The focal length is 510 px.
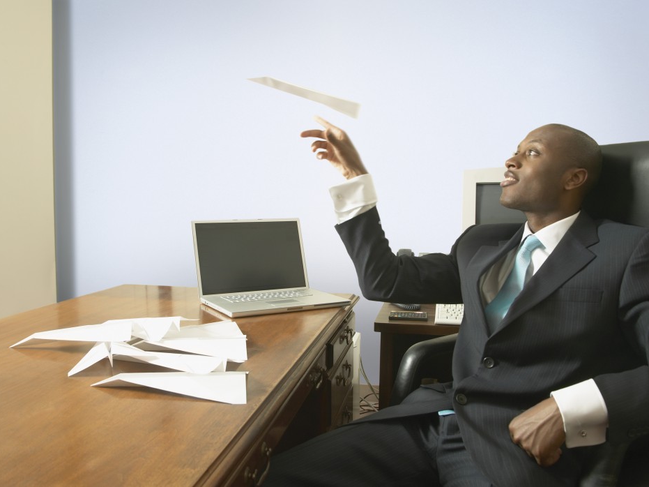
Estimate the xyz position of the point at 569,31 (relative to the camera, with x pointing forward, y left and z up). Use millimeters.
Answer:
(2352, -1133, 983)

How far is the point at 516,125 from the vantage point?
2.44 meters

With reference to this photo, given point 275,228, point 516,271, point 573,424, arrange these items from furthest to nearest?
point 275,228 → point 516,271 → point 573,424

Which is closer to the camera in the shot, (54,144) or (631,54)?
(631,54)

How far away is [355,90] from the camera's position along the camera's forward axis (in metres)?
2.59

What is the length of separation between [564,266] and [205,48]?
7.48 ft

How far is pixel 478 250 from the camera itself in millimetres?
1413

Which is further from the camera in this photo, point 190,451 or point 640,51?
point 640,51

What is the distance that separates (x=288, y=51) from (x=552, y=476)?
2302mm

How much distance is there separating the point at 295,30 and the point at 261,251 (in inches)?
55.6

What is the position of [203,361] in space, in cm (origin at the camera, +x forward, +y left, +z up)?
(102, 25, -24)

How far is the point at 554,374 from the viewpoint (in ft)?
3.72

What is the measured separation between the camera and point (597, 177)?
133 centimetres

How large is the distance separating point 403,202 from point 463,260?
1.19 meters

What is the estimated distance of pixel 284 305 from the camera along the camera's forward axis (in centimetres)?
158

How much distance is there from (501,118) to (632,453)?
175 centimetres

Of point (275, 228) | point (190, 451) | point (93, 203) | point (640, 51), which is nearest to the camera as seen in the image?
point (190, 451)

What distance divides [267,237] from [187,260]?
48.3 inches

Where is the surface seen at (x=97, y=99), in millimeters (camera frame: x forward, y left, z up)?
(2959, 1336, 846)

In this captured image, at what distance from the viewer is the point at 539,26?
2378mm

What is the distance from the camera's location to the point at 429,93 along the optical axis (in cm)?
252

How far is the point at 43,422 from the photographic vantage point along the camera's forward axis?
792 mm

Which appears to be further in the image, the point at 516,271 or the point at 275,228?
the point at 275,228
